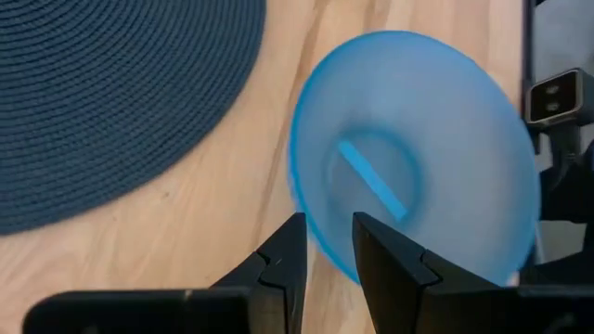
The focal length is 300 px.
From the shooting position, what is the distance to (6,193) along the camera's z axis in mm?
172

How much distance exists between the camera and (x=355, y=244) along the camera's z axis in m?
0.100

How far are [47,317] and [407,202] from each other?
242 mm

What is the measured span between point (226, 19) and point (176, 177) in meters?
0.135

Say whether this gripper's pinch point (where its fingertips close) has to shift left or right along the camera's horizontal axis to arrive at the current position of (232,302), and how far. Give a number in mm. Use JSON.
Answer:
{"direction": "left", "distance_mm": 18}

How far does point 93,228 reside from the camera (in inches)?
7.21

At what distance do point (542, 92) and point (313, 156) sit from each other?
297mm

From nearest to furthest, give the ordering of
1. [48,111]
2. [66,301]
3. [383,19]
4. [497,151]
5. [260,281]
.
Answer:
1. [66,301]
2. [260,281]
3. [48,111]
4. [497,151]
5. [383,19]

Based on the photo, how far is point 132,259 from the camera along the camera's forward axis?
0.608 ft

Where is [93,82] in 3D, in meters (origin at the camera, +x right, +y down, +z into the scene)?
(-0.139, -0.059, 0.200)

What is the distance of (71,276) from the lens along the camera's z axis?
17.4 centimetres

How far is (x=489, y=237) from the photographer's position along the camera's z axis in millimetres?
202

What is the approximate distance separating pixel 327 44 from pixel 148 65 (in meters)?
0.146

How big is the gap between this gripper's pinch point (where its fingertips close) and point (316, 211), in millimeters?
111

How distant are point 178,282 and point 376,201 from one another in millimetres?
155

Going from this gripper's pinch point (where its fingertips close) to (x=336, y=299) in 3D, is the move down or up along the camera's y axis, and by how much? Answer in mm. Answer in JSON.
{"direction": "down", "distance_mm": 74}

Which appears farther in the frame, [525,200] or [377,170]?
[377,170]

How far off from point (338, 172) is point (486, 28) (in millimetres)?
257

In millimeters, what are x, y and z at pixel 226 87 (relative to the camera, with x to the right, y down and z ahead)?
(-55, -62, 226)

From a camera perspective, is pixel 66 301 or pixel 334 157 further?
pixel 334 157

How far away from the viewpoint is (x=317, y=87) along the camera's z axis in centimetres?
18.9

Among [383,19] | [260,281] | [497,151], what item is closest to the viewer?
[260,281]

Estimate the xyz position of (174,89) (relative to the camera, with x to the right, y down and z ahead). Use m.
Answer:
(-0.089, -0.058, 0.215)

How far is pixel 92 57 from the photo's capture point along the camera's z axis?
204mm

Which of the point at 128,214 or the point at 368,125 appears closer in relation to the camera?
the point at 128,214

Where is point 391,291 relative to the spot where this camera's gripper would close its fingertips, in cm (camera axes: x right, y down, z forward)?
(1.2, 1.0, -3.7)

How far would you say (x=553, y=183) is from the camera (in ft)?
1.005
